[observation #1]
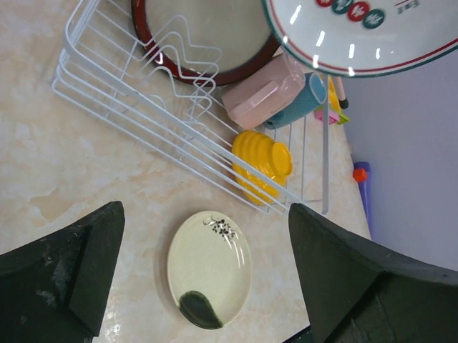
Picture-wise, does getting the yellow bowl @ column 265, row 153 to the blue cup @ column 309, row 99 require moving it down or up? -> up
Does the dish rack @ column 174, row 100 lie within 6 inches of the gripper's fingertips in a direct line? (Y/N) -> N
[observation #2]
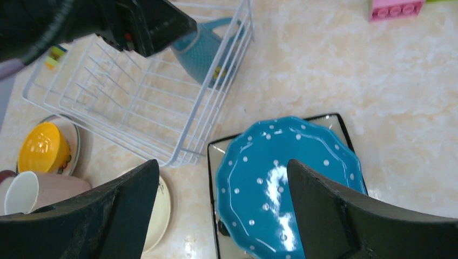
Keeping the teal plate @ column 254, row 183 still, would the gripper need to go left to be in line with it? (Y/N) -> N
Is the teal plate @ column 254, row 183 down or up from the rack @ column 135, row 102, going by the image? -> down
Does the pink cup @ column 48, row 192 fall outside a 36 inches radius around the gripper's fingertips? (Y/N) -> N
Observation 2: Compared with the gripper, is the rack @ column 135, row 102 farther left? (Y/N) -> Y
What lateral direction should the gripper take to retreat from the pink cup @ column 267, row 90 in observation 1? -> left
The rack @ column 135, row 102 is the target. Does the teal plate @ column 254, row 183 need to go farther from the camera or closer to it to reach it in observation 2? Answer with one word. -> farther
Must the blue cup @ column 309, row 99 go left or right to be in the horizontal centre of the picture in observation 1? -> left
